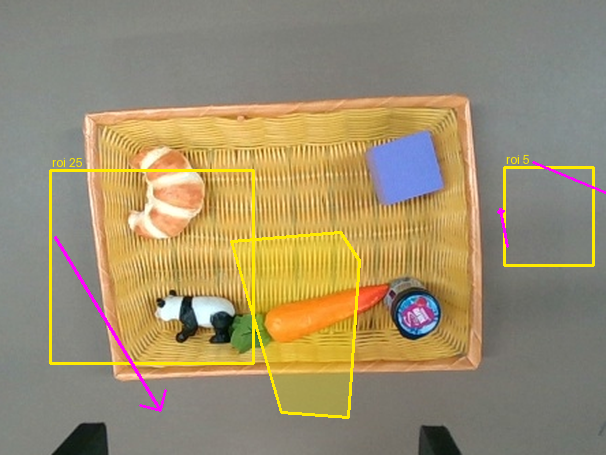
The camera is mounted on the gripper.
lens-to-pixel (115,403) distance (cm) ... 62.4
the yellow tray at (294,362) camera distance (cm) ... 56.1
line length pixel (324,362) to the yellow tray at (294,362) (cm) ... 3.2
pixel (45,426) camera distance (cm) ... 62.7
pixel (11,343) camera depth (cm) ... 62.3
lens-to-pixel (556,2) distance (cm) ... 59.6
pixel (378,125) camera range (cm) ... 57.2
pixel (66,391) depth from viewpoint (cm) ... 62.4
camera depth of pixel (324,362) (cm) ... 55.8
